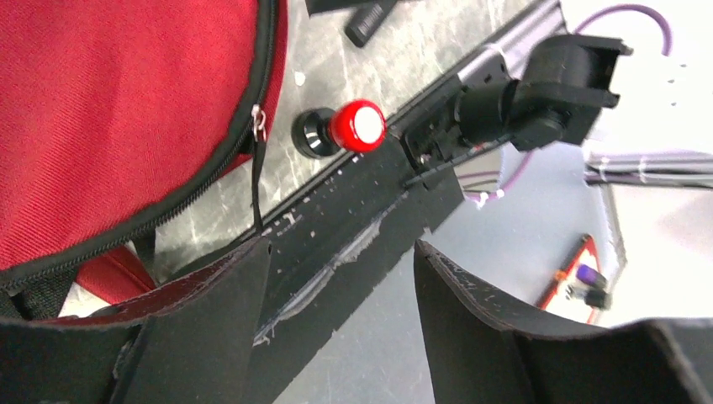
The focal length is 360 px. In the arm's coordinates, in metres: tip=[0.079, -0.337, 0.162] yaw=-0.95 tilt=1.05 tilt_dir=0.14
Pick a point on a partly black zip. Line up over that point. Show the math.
Partly black zip: pixel (244, 143)
Going straight down, the gripper lands at: (221, 225)
Gap right in the picture: about -0.021 m (as if seen from straight overhead; perspective puts the point's pixel right of the landing spot)
Gap up in the picture: about 0.046 m
Picture right, in the arm's axes = (cos(yaw), sin(yaw)) = (cos(-0.95), sin(-0.95)) = (0.582, -0.813)
Picture up, in the arm's axes = (-sin(yaw), cos(yaw)) = (0.813, 0.582)
Move = gap right * picture right + gap up * picture up = -0.021 * (0.582, -0.813) + 0.046 * (0.813, 0.582) = (0.025, 0.044) m
Goal = tip + move = (0.079, -0.337) + (0.025, 0.044) = (0.104, -0.293) m
Distance to move = sqrt(0.025^2 + 0.044^2) = 0.051 m
Lined up before the move (within 0.02 m)? 0.051 >= 0.02, so no
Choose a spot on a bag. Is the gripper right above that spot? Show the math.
Bag: pixel (142, 82)
Going straight down, the gripper lands at: (221, 225)
Gap right in the picture: about -0.061 m
Gap up in the picture: about 0.074 m
Picture right, in the arm's axes = (cos(yaw), sin(yaw)) = (cos(-0.95), sin(-0.95)) = (0.582, -0.813)
Picture up, in the arm's axes = (-sin(yaw), cos(yaw)) = (0.813, 0.582)
Move = gap right * picture right + gap up * picture up = -0.061 * (0.582, -0.813) + 0.074 * (0.813, 0.582) = (0.025, 0.093) m
Goal = tip + move = (0.079, -0.337) + (0.025, 0.093) = (0.104, -0.244) m
Distance to move = sqrt(0.025^2 + 0.093^2) = 0.096 m
Lined up (within 0.02 m)? 0.096 >= 0.02, so no
